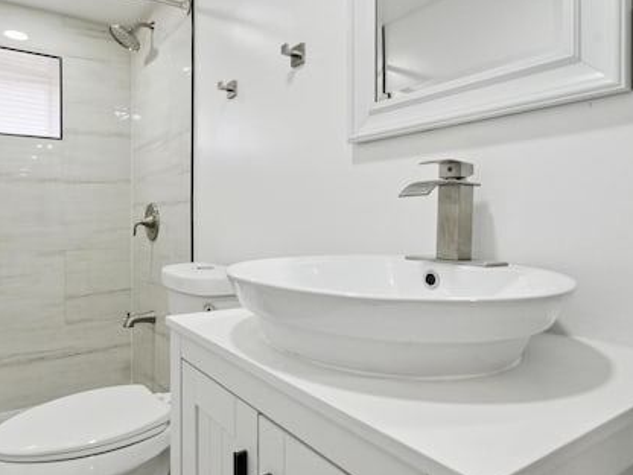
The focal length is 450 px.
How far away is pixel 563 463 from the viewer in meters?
0.44

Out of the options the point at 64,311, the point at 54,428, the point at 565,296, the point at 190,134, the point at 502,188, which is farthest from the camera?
the point at 64,311

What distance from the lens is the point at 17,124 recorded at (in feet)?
7.22

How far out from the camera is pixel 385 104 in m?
1.05

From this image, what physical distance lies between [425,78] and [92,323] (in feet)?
7.34

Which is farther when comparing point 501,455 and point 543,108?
point 543,108

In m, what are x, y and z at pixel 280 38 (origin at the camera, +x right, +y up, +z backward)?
(-0.12, 0.64, -1.41)

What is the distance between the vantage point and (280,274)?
85 centimetres

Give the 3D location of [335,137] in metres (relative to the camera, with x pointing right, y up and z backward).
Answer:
(0.05, 0.27, -1.22)

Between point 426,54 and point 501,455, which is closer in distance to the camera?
point 501,455

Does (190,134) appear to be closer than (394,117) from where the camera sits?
No

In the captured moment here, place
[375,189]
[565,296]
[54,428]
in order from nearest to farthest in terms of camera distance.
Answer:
[565,296] → [375,189] → [54,428]

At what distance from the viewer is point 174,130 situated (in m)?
2.09

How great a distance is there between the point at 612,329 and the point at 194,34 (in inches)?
72.9

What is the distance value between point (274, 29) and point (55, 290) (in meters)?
1.83

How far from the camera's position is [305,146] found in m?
1.32

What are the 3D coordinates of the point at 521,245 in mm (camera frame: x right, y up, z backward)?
(368, -13, -877)

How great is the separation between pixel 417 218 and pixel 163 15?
189 centimetres

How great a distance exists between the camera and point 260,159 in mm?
1506

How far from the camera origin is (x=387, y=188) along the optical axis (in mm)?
1087

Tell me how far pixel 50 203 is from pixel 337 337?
230cm

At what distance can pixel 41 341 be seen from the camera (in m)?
2.28

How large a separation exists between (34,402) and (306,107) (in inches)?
84.9
